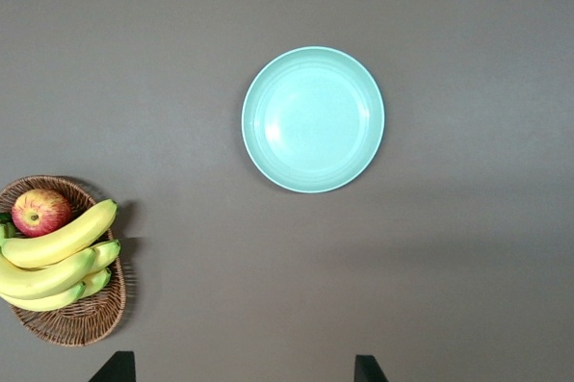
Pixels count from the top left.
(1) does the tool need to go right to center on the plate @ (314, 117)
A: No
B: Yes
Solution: B: Yes
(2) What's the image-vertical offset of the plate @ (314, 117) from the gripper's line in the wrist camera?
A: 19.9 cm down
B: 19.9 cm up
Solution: B: 19.9 cm up
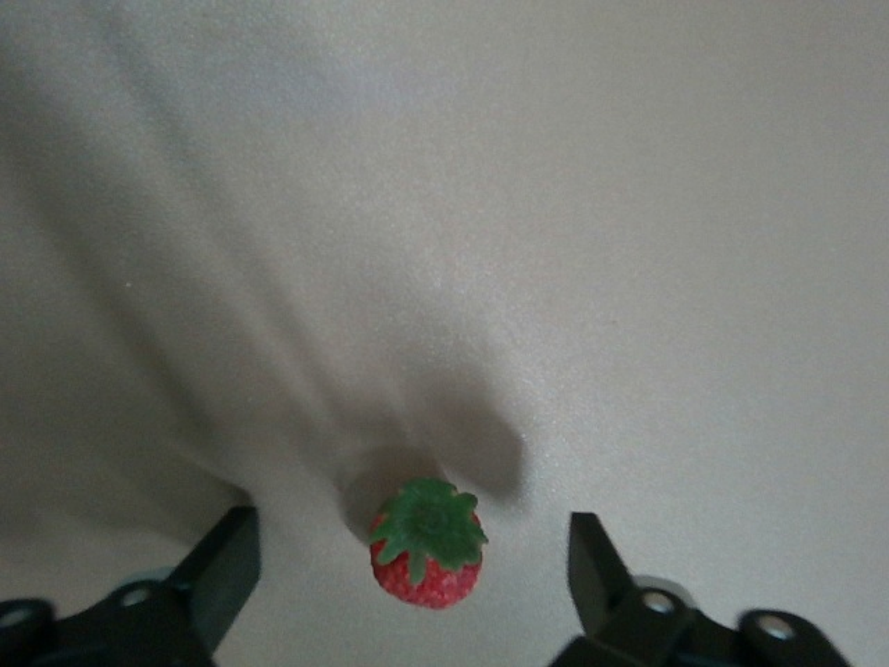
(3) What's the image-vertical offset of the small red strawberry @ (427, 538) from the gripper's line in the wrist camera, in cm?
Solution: 1.6 cm up
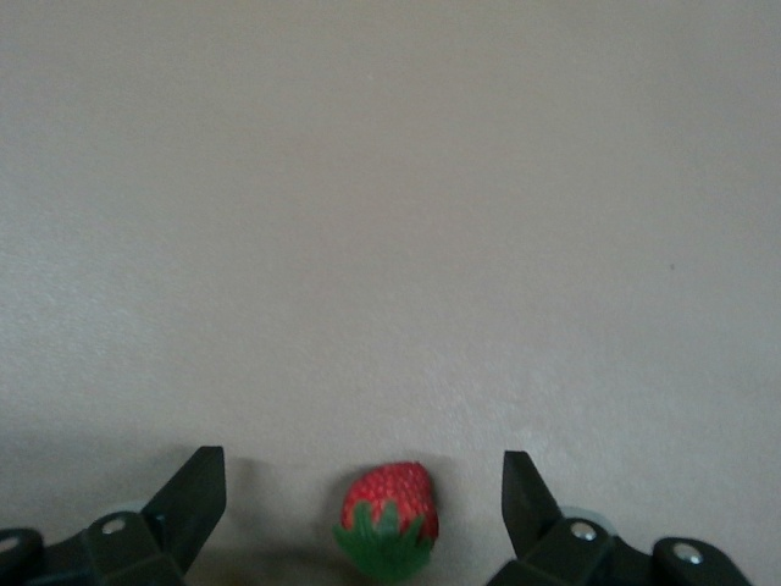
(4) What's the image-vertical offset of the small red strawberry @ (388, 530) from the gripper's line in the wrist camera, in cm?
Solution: 0.7 cm down
